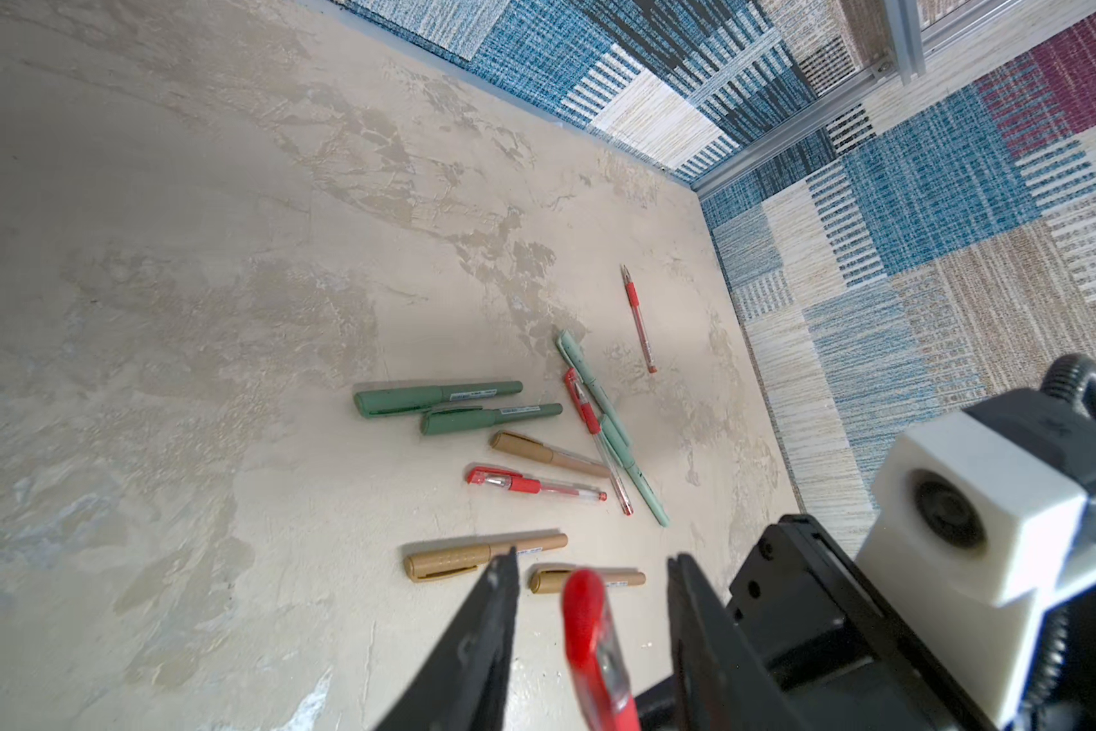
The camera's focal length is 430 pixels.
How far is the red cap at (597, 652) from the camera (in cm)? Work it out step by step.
True size ≈ 1.2 cm
Edge pixels: (566, 661), (620, 647)
Apparent size = sqrt((620 - 566)^2 + (661 - 647)^2) = 56 px
Distance from the camera = focal length * true size / apparent size = 430 * 1.2 / 56 = 9.2 cm
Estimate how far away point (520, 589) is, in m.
0.078
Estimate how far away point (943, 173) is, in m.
0.672
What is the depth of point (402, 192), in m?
0.365
